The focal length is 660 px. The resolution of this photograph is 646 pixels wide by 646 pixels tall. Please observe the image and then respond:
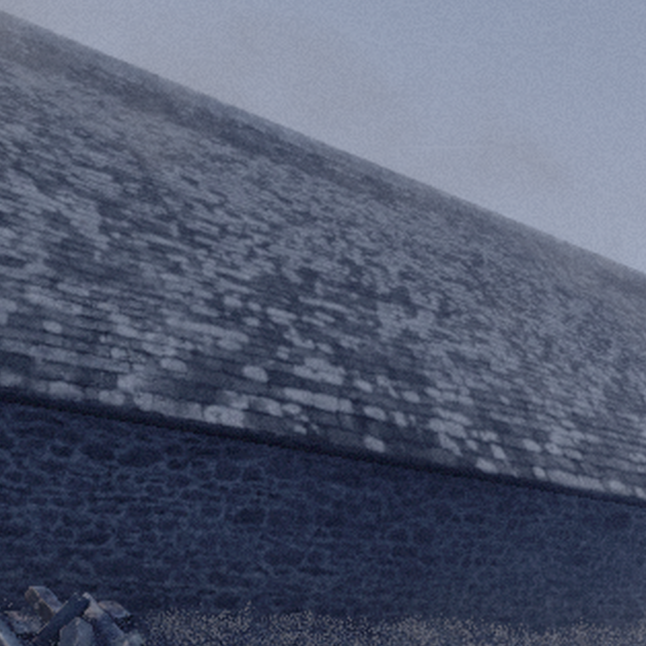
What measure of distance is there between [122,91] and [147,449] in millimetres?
8593

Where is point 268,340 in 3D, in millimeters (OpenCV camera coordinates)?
(-783, 335, 9968)

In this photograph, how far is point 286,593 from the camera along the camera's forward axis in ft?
28.8

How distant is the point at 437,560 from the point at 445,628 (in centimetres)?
106

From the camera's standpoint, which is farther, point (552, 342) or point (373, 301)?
point (552, 342)

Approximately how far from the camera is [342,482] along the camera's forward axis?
9131 millimetres

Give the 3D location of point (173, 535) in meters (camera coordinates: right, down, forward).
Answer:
(-1.90, 2.76, 8.19)

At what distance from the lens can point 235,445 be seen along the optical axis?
8.55 meters

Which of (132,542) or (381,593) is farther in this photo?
(381,593)

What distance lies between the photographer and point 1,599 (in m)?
7.40

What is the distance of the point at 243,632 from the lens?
8243 mm

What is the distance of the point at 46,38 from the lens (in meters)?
13.9

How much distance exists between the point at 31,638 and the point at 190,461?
108 inches

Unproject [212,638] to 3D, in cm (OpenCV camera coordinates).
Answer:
(-133, 382, 746)

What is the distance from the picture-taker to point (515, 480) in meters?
10.1

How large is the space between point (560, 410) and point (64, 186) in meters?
9.31

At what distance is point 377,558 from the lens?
9339 millimetres

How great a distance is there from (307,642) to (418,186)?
39.7ft

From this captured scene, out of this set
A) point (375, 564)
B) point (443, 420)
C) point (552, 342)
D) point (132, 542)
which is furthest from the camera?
point (552, 342)

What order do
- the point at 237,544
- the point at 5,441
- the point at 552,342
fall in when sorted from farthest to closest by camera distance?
the point at 552,342, the point at 237,544, the point at 5,441

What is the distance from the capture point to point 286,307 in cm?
1085

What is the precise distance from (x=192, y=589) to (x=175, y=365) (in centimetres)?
295

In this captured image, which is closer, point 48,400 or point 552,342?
point 48,400
